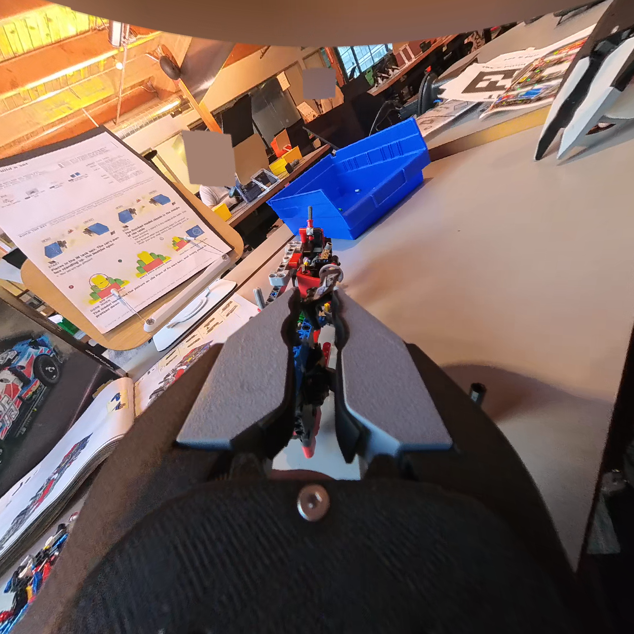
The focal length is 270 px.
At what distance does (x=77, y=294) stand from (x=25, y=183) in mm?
275

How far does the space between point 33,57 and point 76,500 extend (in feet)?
20.063

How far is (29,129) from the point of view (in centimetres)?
443.4

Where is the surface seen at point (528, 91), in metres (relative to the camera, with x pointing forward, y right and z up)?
(0.458, 0.364, 0.388)

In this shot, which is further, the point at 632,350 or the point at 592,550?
the point at 632,350

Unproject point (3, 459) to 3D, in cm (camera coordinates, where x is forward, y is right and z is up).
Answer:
(44.4, -52.4, -23.8)

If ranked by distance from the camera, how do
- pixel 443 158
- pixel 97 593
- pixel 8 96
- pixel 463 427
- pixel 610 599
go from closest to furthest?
1. pixel 97 593
2. pixel 463 427
3. pixel 610 599
4. pixel 443 158
5. pixel 8 96

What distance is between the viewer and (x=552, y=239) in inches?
9.31

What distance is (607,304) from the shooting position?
6.81 inches

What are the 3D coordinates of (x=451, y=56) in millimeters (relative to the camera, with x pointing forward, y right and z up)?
(3665, 1849, 3592)

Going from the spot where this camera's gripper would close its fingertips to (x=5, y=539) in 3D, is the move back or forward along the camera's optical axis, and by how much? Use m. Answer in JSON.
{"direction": "forward", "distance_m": 0.169}

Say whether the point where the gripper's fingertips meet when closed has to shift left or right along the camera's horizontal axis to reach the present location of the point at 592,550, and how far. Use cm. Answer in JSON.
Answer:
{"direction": "right", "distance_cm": 11.2}

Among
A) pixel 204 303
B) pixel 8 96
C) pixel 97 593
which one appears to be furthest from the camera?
pixel 8 96

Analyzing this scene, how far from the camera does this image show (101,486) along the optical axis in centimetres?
5.6

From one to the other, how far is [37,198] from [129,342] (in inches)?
13.34

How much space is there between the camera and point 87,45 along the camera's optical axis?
12.686ft

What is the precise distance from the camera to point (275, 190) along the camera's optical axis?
6.221ft

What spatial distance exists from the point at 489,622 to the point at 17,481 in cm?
72.5

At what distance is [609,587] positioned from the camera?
0.101m

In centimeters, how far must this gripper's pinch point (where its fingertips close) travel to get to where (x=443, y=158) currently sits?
55.0

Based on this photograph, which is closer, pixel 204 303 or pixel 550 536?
pixel 550 536

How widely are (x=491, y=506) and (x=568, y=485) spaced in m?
0.118

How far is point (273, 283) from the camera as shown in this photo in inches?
7.61

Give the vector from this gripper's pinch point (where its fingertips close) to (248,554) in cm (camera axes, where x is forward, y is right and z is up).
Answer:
(-10.9, -1.1, -5.4)

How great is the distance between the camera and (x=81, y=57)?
12.658ft

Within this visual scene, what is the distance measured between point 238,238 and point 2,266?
4.324 ft

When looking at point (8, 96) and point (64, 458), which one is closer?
point (64, 458)
